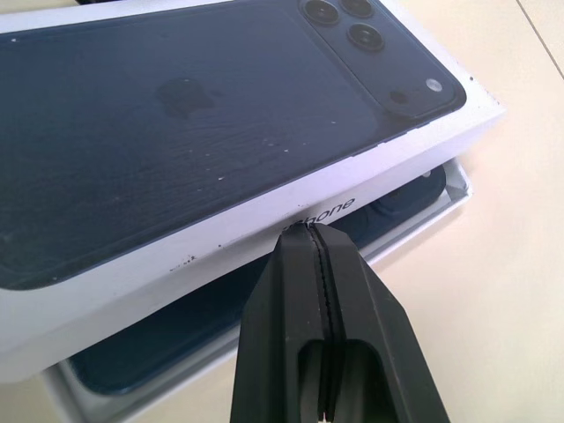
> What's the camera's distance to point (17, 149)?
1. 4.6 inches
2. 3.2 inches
2
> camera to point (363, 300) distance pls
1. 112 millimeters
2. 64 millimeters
2
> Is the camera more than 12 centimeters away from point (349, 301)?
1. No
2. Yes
1
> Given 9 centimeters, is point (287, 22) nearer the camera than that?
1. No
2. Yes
1
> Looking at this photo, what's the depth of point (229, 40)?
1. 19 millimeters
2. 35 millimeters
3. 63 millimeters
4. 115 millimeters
4
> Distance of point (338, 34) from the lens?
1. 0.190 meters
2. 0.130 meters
2
